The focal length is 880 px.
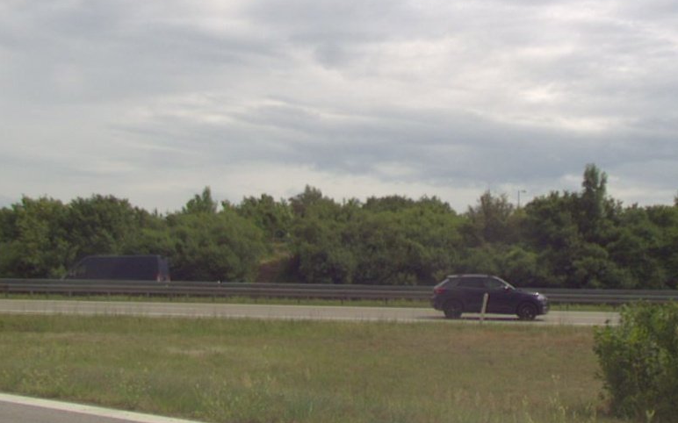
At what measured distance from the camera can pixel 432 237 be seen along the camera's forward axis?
60583mm

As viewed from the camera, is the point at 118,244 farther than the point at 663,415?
Yes

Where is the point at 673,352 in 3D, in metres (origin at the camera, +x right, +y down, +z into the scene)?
(5.06, 2.07, 13.09)

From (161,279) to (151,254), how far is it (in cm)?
1052

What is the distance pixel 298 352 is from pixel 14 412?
1270cm

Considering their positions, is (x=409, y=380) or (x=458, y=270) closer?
(x=409, y=380)

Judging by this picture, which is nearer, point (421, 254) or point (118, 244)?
point (421, 254)

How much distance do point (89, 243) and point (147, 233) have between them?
4.67 m

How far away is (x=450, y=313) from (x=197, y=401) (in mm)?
21751

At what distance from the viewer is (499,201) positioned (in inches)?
2496

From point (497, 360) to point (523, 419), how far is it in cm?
812

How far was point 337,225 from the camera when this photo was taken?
67877mm

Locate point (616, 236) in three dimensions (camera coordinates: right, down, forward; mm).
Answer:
(18749, 1652, 58755)

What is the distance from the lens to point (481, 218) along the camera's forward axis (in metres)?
60.4

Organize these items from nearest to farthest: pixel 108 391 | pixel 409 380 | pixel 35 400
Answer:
pixel 35 400 < pixel 108 391 < pixel 409 380

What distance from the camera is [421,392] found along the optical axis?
1644 centimetres

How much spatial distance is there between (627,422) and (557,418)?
3.65ft

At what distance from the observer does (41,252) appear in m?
61.5

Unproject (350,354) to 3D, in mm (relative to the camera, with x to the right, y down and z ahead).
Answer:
(302, 3461, 21465)

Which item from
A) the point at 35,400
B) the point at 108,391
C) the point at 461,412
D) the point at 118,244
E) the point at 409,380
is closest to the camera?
the point at 35,400

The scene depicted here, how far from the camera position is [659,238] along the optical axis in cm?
5796

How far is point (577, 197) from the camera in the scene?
6084 centimetres

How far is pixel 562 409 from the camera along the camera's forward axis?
592 inches
